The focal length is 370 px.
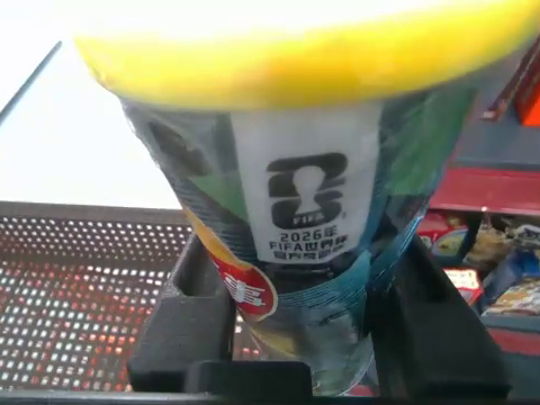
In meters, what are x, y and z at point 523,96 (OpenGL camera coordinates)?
(0.236, 0.099, -0.344)

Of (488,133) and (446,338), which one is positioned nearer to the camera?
(446,338)

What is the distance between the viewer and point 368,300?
0.073 metres

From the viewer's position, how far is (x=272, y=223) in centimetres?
5.0

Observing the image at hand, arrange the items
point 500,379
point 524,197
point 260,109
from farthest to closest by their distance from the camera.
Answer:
point 524,197, point 500,379, point 260,109

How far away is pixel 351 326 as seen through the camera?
7.8cm

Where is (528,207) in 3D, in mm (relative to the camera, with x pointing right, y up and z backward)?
(239, -5, -341)

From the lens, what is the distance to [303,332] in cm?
7.5

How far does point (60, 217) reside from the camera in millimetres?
363

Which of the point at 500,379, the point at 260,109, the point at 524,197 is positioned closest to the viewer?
the point at 260,109

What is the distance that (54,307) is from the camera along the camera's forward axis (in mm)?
378

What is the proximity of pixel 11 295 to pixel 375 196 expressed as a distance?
0.451 metres

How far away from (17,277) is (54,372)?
0.112 m

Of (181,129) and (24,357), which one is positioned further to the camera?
(24,357)

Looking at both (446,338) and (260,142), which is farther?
(446,338)

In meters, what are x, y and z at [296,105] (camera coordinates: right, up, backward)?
(0.003, 0.010, -0.037)

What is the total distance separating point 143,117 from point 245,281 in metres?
0.034

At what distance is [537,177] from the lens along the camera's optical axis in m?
0.321

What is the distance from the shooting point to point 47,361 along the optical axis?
35.5cm

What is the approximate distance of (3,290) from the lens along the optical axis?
0.385 m

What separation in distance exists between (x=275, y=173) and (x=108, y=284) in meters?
0.397

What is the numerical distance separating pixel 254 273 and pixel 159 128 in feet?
0.096
